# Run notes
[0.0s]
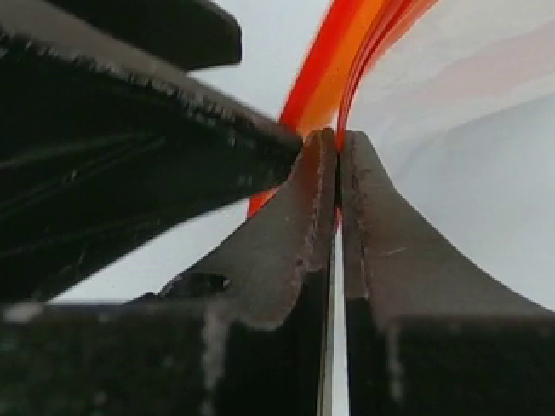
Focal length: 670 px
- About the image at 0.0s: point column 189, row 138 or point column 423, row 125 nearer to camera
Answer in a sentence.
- That's point column 189, row 138.
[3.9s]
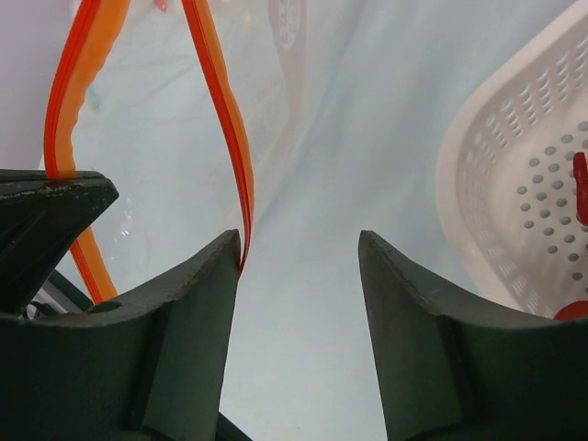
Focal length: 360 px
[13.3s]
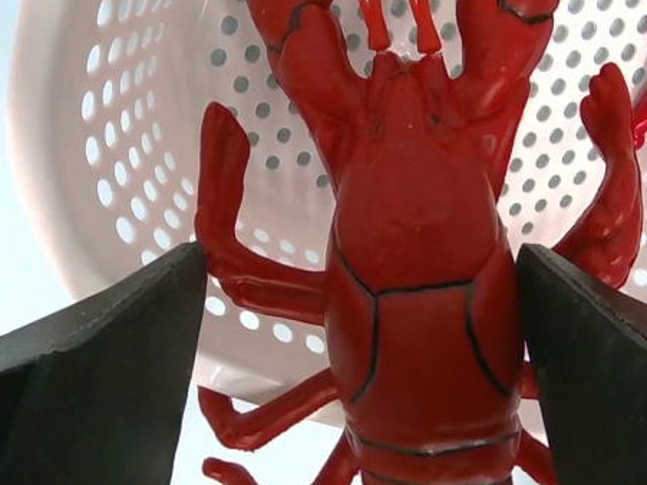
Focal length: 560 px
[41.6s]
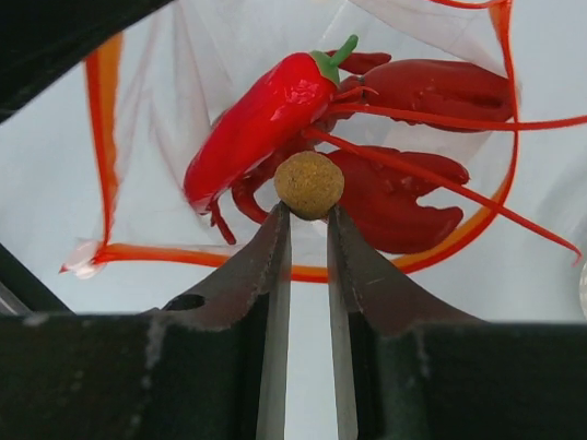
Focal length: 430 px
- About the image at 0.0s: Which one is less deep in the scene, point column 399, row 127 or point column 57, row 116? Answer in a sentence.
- That would be point column 57, row 116.
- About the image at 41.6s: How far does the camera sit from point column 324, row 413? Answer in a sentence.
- The camera is 34.1 centimetres from point column 324, row 413.
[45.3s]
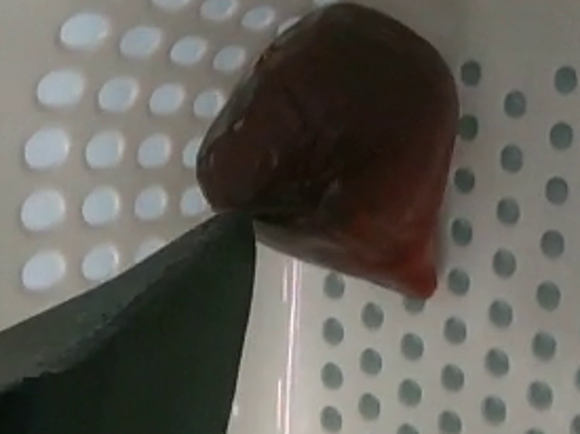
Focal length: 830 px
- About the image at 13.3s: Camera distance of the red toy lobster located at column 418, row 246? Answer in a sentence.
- The red toy lobster located at column 418, row 246 sits about 12.8 centimetres away.
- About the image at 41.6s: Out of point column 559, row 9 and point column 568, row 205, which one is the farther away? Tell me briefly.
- Point column 559, row 9, I'd say.
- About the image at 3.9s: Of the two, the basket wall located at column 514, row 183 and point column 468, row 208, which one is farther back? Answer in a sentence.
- The basket wall located at column 514, row 183 is the farther one.
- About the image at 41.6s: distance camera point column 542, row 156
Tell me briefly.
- 37.5 centimetres, roughly.
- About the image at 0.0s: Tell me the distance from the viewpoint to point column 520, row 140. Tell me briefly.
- Roughly 38.0 centimetres from the viewpoint.
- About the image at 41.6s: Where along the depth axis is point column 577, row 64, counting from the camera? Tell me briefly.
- Approximately 40.0 centimetres.
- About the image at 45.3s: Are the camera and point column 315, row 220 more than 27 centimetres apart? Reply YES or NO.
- NO
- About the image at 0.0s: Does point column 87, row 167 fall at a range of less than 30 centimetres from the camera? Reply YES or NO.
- YES
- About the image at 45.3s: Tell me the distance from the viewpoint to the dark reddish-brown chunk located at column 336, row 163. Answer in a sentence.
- The dark reddish-brown chunk located at column 336, row 163 sits about 15.7 centimetres away.
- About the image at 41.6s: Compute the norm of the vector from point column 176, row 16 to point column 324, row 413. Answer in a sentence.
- I'd say 35.5 centimetres.
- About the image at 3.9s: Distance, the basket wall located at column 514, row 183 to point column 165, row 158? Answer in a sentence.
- My estimate is 39.1 centimetres.
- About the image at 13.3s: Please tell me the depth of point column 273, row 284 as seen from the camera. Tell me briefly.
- 14.7 centimetres or so.
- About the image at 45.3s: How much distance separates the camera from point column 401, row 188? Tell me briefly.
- About 15.9 centimetres.
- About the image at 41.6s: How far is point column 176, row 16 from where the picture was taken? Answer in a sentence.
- Point column 176, row 16 sits about 37.6 centimetres away.
